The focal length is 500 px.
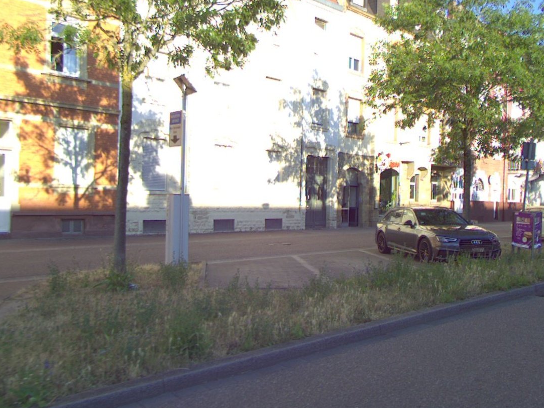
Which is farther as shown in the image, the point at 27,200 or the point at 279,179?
the point at 279,179

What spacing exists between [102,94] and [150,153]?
2760 mm

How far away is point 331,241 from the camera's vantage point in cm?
1806

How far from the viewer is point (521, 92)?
1569 centimetres

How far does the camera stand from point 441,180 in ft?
109

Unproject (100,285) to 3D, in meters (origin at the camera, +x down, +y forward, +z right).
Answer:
(1.22, 7.74, -2.71)

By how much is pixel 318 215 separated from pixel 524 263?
14.6m

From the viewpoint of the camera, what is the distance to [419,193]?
30.9 m

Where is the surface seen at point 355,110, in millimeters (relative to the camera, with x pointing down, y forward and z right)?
(-4840, 26959, 4459)

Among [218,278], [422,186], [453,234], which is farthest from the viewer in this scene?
[422,186]

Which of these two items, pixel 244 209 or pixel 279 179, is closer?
pixel 244 209

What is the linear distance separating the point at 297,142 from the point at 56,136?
1104cm

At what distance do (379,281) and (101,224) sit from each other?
11749 millimetres

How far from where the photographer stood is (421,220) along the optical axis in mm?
13421

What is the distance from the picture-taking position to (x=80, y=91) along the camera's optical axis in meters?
16.6

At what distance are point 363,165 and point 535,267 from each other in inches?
669

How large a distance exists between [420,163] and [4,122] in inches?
873

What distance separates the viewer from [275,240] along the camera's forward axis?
58.4 feet

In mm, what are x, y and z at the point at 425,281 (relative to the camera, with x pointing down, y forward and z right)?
(1214, 8278, 2508)

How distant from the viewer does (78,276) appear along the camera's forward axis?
819 cm

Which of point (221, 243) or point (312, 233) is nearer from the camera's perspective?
point (221, 243)

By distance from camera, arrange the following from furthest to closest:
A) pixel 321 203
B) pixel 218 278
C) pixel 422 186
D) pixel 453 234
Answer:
1. pixel 422 186
2. pixel 321 203
3. pixel 453 234
4. pixel 218 278

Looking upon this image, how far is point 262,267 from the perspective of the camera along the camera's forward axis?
1143 cm
